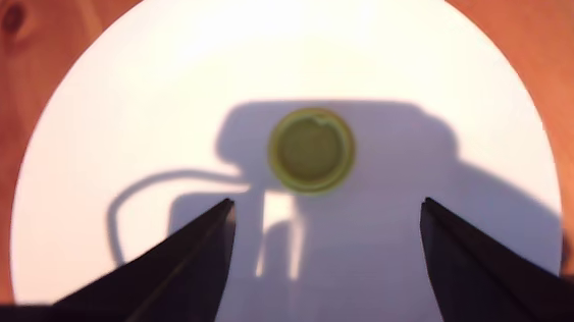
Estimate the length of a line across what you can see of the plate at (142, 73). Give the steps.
Physical span ≈ 20.1 cm
Edge pixels: (24, 157), (553, 157)
Span in pixels = 553 − 24 = 529 px
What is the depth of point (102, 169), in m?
0.19
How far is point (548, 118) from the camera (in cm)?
19.2
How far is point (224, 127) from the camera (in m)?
0.19
